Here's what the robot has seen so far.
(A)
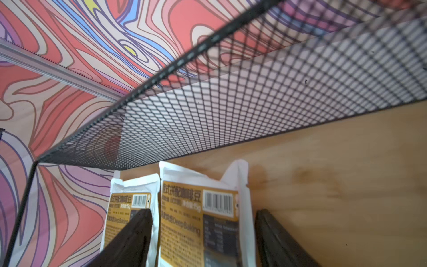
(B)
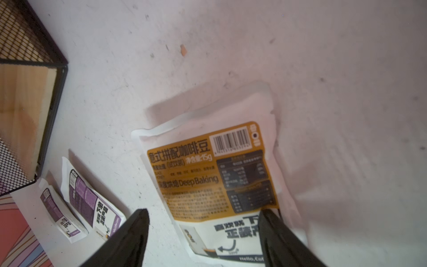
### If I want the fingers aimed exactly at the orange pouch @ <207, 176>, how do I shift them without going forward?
left 0.0 cm, up 1.8 cm

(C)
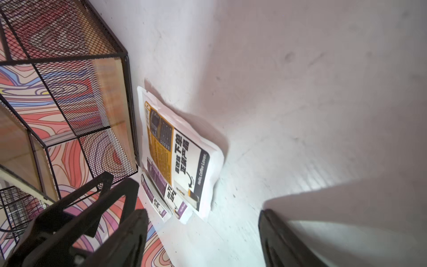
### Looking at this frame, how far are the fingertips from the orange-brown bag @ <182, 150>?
6.3 cm

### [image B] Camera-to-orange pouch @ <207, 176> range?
10.2 cm

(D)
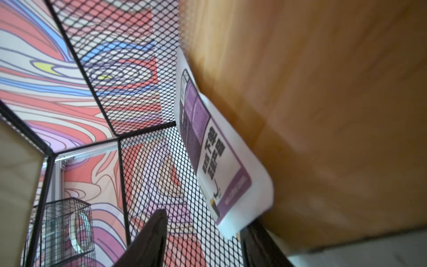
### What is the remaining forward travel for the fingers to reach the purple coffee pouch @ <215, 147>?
2.2 cm

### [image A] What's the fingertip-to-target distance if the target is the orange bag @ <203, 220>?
0.4 cm

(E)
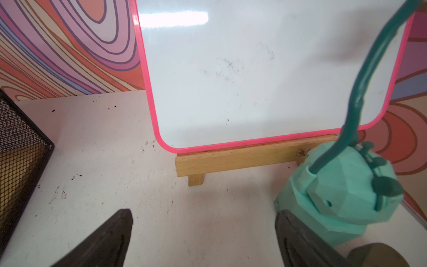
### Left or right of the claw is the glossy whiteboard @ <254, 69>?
right

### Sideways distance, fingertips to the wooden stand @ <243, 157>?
right 4.0 cm

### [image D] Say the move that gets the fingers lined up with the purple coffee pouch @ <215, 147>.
right 0.5 cm, up 3.5 cm

